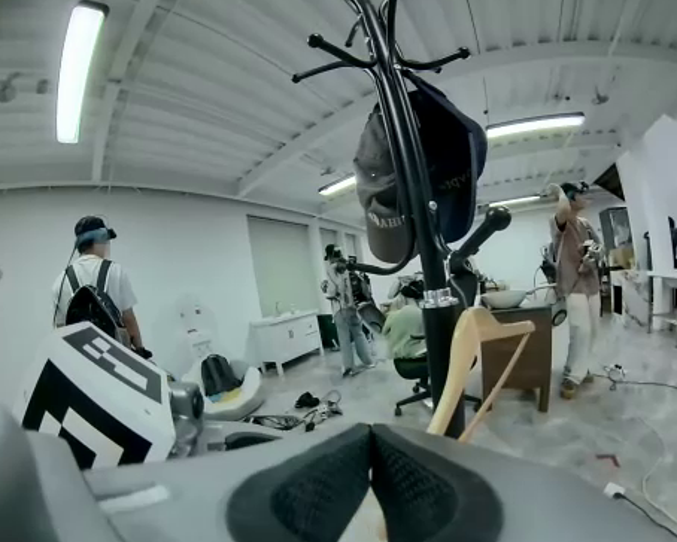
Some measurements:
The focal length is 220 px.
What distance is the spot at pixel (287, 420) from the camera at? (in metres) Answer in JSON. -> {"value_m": 1.524}
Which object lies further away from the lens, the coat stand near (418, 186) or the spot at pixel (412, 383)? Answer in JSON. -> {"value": "spot at pixel (412, 383)"}
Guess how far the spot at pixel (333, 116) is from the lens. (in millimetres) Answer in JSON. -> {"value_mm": 2315}
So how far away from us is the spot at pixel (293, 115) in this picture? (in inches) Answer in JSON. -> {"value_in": 90.8}
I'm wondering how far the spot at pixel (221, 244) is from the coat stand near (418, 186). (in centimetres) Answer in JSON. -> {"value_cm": 341.8}
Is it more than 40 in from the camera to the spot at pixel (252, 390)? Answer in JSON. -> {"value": true}
